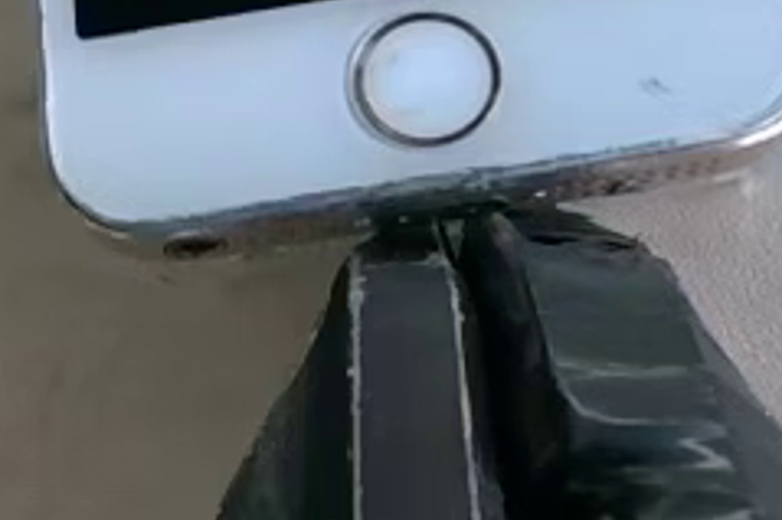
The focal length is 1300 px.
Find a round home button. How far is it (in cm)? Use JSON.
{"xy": [423, 70], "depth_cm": 9.9}
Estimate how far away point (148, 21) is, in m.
0.104
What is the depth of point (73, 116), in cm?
10.3
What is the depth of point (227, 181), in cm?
10.0
